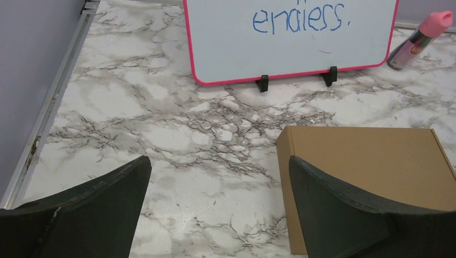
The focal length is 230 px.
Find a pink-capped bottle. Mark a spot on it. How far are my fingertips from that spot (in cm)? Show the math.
Where the fingertips would meet: pixel (218, 161), depth ≈ 14.9 cm
Pink-capped bottle: pixel (437, 22), depth ≈ 43.8 cm
Forward = object depth - fingertip depth = 43.8 - 14.9 = 28.9 cm
Right of the fingertips ≈ 40.1 cm
Down from the fingertips ≈ -22.5 cm
Distance = √(forward² + right² + down²) = √(28.9² + 40.1² + (-22.5)²) = 54.3 cm
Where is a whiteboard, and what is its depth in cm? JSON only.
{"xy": [279, 38], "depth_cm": 42.9}
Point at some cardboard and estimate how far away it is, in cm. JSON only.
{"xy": [390, 160], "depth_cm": 35.5}
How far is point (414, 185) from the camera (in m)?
0.341
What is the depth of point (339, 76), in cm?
51.2
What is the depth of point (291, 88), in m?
0.479
